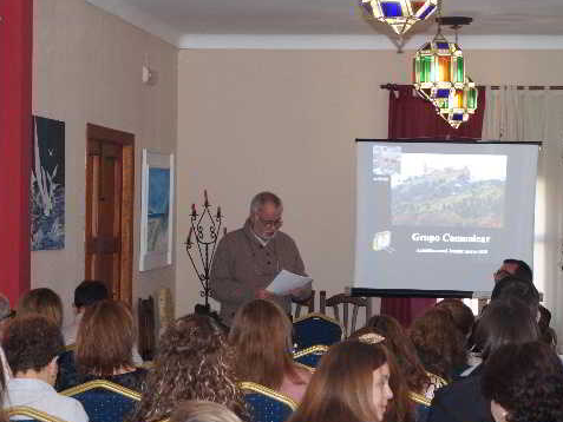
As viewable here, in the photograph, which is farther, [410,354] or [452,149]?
[452,149]

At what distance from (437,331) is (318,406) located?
6.03 ft

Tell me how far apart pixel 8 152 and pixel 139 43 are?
288cm

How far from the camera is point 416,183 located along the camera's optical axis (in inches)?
411

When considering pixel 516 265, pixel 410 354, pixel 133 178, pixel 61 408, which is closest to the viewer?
pixel 61 408

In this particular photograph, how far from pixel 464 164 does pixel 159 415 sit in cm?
708

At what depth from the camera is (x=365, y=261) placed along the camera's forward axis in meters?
10.4

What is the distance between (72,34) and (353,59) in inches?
131

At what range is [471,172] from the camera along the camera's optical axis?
10.4 metres

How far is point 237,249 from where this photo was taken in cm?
827

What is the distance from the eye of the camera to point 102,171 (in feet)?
29.6

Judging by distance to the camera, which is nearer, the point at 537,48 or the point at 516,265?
the point at 516,265

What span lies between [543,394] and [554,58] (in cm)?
795

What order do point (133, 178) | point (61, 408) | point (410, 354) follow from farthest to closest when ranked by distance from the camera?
point (133, 178) → point (410, 354) → point (61, 408)

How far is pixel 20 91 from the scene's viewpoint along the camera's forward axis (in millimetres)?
7135

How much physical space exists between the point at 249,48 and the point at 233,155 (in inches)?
38.5

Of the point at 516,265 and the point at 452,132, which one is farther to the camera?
the point at 452,132

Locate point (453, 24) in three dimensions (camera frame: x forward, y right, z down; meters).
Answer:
(9.74, 1.41, -1.53)

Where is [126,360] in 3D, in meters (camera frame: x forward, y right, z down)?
(4.55, -0.58, 0.57)

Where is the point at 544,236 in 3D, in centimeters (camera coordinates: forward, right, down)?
(1052, 233, 22)

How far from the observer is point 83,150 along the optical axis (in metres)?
8.45

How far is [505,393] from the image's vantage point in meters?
3.13

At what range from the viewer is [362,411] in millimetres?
3092
